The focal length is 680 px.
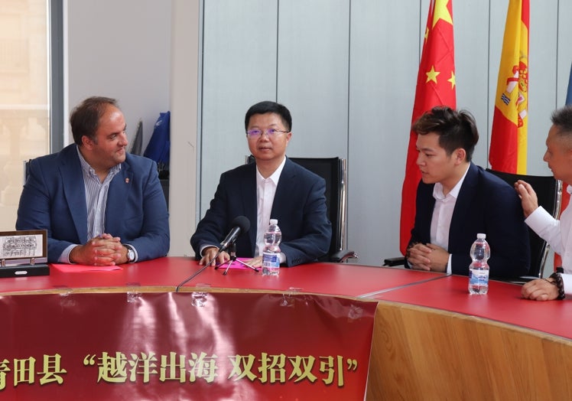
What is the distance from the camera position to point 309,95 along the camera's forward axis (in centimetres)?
451

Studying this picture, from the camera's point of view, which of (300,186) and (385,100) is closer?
(300,186)

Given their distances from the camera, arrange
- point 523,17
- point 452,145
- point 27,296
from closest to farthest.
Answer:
point 27,296, point 452,145, point 523,17

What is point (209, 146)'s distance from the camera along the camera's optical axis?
171 inches

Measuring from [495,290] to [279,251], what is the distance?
2.70 ft

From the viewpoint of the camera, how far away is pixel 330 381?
200cm

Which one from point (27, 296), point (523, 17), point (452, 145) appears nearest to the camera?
point (27, 296)

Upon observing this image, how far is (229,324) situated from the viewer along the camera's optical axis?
206cm

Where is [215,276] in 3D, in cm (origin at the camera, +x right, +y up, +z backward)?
(-25, -27, -238)

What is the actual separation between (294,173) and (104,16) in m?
3.64

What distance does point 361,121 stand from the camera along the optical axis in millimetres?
4625

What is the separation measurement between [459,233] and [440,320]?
0.87 metres

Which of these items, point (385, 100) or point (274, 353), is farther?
point (385, 100)

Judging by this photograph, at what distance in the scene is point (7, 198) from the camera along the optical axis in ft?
19.4

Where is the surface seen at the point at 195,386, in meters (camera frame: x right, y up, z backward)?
(-0.27, -0.55, -1.99)

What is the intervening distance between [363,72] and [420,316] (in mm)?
2912

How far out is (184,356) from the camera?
6.63ft

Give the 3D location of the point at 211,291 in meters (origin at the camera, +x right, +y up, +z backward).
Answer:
(-0.23, -0.28, -2.10)

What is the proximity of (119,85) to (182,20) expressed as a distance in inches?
77.3

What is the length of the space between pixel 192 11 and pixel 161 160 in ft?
6.59

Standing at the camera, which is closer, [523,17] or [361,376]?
[361,376]

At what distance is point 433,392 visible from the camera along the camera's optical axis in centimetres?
194

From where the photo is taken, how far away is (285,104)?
4.48 meters
